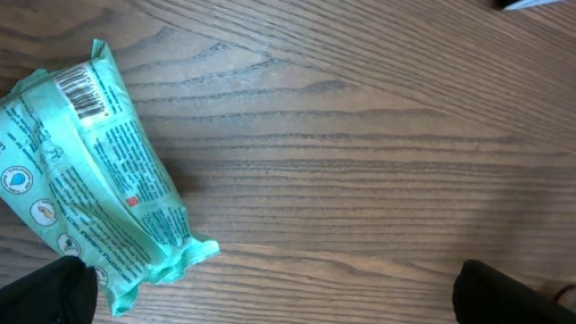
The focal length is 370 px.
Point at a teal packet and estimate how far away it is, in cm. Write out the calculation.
Pixel: (53, 143)
Edge pixels: (19, 81), (137, 293)
Size in the image = √((137 − 19)² + (293 − 81)²) = 243 px
Real size ≈ 11.8 cm
Depth = focal length × real size / size in the image = 370 × 11.8 / 243 = 18.0 cm
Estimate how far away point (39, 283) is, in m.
0.079
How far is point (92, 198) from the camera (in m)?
0.175
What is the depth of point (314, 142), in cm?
24.6
